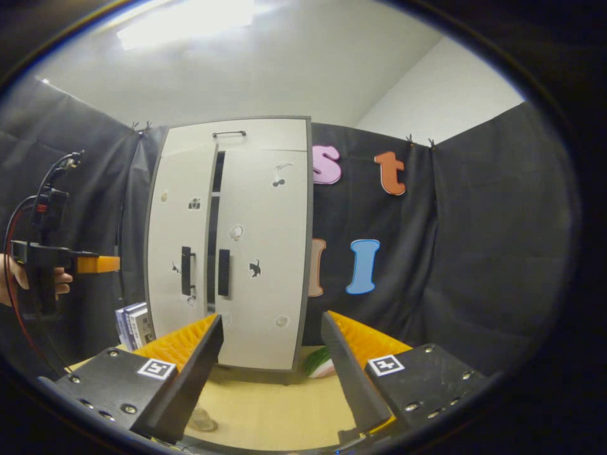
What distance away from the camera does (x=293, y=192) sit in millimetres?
568

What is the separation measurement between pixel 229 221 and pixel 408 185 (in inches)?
38.88

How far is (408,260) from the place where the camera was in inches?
38.38

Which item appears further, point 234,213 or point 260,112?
point 260,112

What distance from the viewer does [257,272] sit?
0.528 meters

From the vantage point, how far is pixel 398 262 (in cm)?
98.7

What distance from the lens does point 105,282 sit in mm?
615

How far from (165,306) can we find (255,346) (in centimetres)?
31.7

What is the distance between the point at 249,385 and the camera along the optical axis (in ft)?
1.675

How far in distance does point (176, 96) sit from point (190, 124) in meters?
2.100

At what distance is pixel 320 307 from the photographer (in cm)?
94.7

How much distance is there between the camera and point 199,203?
1.685 feet

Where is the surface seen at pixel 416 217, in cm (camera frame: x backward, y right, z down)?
(-100.5, 63.6, -6.4)

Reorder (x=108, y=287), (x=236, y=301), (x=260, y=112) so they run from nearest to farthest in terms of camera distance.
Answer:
(x=236, y=301) < (x=108, y=287) < (x=260, y=112)

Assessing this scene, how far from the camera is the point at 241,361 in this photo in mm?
485

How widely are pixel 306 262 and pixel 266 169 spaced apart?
0.324m

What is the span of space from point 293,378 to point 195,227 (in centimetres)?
74.2

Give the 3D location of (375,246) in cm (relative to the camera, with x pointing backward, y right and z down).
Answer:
(-98.6, 37.2, 10.8)

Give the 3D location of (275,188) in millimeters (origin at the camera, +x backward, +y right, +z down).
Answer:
(-564, -78, -128)

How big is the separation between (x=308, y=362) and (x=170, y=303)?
0.623m

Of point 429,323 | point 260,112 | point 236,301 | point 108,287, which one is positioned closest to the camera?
point 236,301

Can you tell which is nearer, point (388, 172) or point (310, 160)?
point (310, 160)

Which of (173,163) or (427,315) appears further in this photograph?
(427,315)
